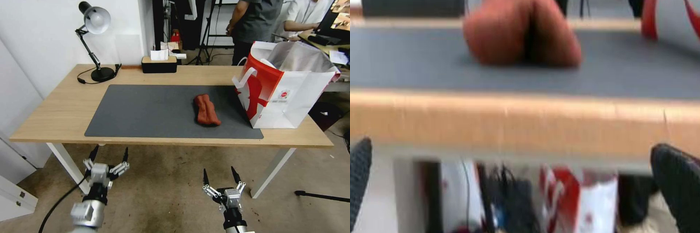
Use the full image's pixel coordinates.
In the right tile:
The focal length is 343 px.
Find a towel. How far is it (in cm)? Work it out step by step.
Location: (522, 17)
Endpoints: (472, 54), (558, 7)
Span in pixels = sqrt((558 - 472)^2 + (54 - 7)^2) = 98 px
True span: about 9.4 cm
Depth = focal length * true span / span in pixels = 343 * 9.4 / 98 = 32.9 cm
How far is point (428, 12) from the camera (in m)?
0.785
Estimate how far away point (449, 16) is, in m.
0.786
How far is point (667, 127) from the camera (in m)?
0.217
